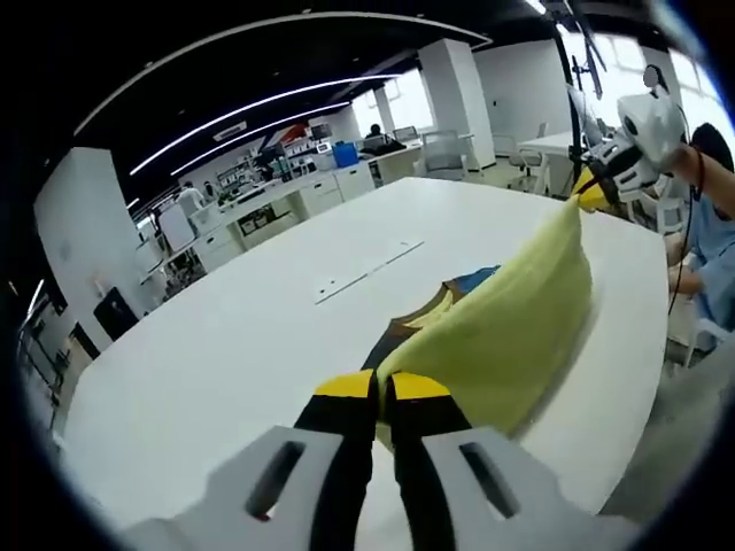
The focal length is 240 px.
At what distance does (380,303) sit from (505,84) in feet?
17.621

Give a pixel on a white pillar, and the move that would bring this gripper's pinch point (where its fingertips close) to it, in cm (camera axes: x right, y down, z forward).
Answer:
(465, 86), offset (159.5, -338.6, 313.2)

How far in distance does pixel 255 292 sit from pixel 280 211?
4401 mm

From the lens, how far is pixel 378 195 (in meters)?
1.048

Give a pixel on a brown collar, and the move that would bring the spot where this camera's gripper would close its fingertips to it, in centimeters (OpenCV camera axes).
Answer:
(427,310), offset (8.2, 1.4, 25.6)

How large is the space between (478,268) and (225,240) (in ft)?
7.053

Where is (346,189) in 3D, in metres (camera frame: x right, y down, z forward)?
(-0.332, -0.843, 2.438)

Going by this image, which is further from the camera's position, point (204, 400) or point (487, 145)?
point (487, 145)

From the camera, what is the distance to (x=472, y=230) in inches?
22.37

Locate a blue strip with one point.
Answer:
[477,279]

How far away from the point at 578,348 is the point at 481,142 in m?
4.732

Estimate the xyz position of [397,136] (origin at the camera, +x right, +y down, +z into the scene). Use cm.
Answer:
(39.1, -262.9, 423.0)

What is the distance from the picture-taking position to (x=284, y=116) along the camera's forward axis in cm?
540.9

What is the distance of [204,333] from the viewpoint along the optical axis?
48.7 centimetres

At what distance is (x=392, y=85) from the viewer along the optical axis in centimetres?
502.9

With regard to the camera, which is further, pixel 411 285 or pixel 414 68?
pixel 414 68

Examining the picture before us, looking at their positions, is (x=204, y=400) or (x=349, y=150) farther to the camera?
(x=349, y=150)

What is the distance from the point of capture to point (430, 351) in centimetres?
13.5

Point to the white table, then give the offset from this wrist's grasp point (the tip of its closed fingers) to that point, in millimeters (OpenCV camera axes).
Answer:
[230, 344], offset (-311, 108, 306)

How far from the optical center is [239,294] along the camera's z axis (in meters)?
0.609

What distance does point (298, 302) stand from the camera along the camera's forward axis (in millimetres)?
501
